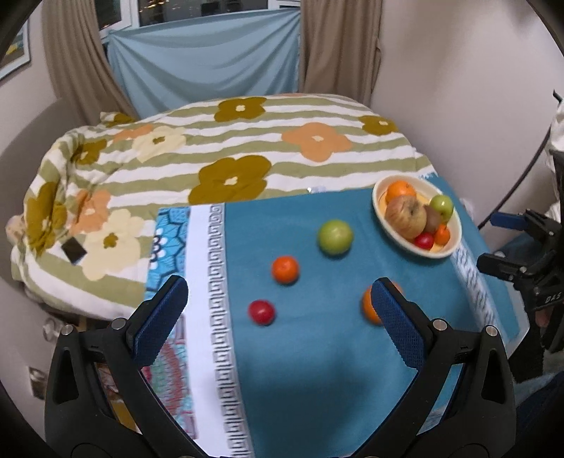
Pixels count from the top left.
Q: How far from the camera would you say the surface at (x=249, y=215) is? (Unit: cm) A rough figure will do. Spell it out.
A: thirty-seven centimetres
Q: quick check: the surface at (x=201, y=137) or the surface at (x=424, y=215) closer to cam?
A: the surface at (x=424, y=215)
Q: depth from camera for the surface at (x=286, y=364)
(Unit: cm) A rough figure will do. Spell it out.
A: twenty-two centimetres
